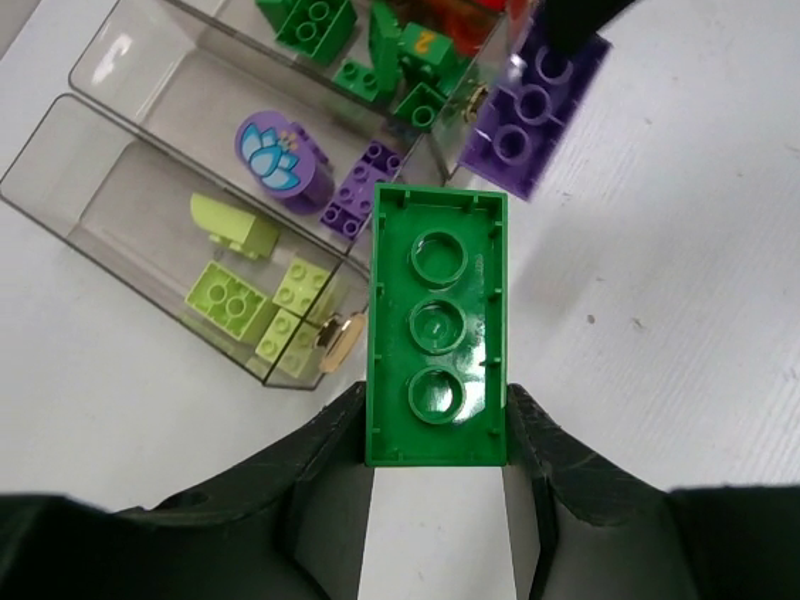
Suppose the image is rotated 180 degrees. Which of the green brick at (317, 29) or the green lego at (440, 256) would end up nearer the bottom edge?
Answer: the green brick
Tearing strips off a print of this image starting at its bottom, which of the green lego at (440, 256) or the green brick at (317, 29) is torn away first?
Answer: the green lego
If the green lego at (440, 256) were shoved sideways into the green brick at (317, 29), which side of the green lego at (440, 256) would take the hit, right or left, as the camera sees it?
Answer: left
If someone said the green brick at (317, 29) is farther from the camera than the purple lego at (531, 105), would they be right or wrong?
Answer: right
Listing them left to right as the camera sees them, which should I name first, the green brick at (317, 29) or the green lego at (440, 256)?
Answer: the green brick
